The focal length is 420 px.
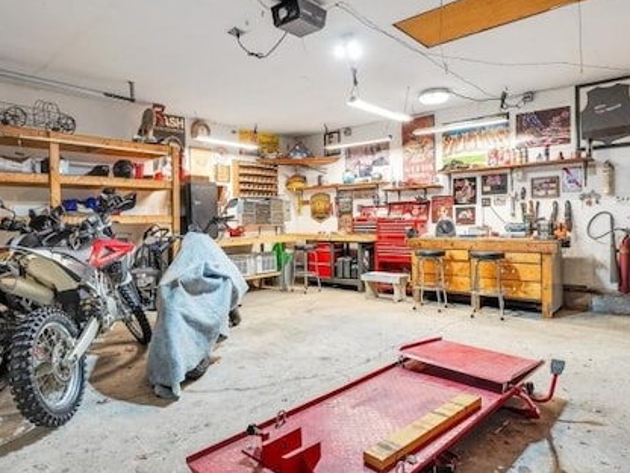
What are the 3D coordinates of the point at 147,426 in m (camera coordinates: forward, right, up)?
(2.34, -0.96, -1.08)

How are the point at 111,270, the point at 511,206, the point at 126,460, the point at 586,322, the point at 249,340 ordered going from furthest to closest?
the point at 511,206 → the point at 586,322 → the point at 249,340 → the point at 111,270 → the point at 126,460

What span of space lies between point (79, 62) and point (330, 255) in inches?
181

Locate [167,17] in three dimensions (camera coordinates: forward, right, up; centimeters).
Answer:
(338, -126, 185)

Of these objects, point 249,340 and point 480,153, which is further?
point 480,153

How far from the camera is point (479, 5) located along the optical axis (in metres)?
3.50

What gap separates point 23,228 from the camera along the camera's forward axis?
2.84 metres

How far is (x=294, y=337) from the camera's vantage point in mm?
4184

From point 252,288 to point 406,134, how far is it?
3712 millimetres

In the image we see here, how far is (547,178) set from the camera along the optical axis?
19.7 feet

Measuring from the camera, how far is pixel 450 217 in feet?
22.1

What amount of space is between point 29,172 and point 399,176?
543cm

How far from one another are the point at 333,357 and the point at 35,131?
155 inches

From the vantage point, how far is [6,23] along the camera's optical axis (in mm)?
3330

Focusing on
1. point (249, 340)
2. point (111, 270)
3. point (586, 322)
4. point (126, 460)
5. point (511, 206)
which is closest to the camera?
point (126, 460)

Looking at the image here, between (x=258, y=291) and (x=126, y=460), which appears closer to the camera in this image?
(x=126, y=460)

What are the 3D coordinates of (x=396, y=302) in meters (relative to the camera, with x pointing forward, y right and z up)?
(6.01, 1.11, -0.92)

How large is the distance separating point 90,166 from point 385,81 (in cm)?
394

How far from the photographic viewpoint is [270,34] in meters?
3.80

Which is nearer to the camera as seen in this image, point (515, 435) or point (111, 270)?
point (515, 435)

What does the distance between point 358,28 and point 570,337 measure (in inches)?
141

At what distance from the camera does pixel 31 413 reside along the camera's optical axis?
204cm

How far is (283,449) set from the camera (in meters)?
1.63
